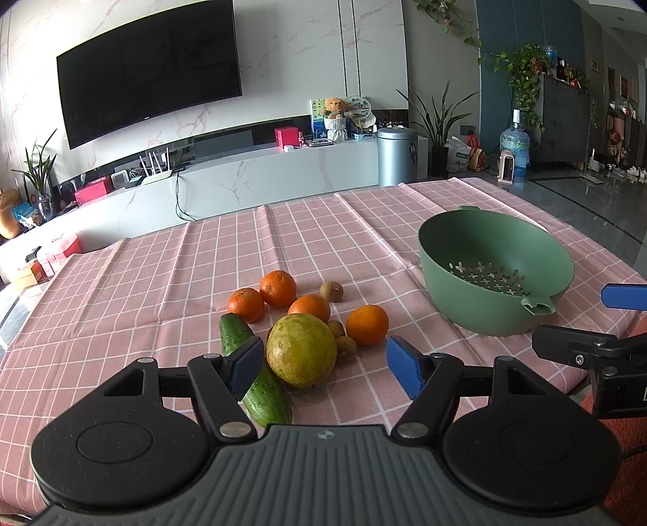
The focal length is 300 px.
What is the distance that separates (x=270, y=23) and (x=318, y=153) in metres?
0.957

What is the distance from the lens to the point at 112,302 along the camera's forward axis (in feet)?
1.325

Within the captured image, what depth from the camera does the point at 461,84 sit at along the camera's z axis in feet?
6.429

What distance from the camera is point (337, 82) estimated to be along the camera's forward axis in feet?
5.745

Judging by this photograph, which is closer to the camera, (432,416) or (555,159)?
(432,416)

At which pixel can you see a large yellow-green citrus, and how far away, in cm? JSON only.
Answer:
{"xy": [301, 350], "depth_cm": 24.2}

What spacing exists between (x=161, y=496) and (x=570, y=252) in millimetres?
612

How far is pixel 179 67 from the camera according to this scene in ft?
4.348

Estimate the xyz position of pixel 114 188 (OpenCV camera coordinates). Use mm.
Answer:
(-1416, -549, 1614)

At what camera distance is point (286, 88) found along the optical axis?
1686 millimetres

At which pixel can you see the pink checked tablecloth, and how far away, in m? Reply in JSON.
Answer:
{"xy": [161, 291], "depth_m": 0.417}

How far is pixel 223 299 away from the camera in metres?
0.394

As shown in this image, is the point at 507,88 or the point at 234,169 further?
the point at 507,88

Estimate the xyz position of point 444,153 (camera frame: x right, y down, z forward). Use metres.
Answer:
(0.888, -0.872, 2.002)

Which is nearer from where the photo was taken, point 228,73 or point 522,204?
point 522,204

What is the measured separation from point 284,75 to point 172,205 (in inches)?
42.36

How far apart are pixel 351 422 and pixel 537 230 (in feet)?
1.096

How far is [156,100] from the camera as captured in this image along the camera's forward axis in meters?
1.385

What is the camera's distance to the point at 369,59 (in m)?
1.710

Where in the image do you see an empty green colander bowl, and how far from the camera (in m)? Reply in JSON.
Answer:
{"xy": [495, 279], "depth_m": 0.379}

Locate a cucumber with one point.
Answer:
[258,384]
